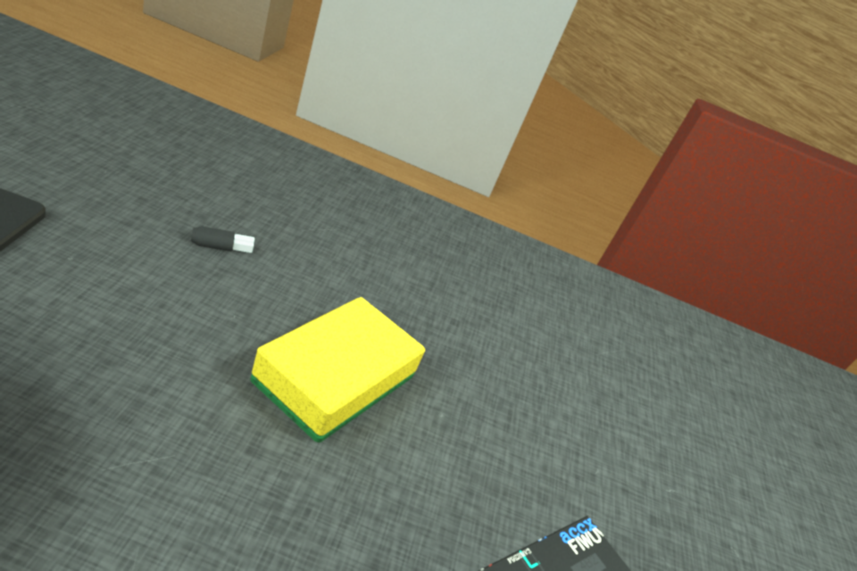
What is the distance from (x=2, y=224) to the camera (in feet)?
1.472

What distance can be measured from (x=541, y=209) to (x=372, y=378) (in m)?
2.368

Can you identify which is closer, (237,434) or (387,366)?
(237,434)

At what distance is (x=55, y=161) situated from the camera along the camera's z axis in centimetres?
53.6

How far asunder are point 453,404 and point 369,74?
219.4 cm

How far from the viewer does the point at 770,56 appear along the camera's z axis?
322.3 centimetres

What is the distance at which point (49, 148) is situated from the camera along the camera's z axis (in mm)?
546

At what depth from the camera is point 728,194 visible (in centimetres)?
124.3

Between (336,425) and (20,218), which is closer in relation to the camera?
(336,425)

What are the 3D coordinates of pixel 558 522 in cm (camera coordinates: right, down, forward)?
(8.2, 15.0, 41.9)

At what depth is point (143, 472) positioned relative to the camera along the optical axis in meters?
0.352

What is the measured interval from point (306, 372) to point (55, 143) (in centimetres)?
33.0

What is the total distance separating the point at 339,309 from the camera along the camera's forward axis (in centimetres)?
46.2

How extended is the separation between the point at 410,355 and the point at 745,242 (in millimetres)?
1054

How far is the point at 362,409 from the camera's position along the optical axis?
1.413ft

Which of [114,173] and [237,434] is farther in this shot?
[114,173]

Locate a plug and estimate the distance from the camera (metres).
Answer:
[221, 239], 0.510 metres

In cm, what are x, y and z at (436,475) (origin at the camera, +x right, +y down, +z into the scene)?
(0.5, 11.9, 41.5)
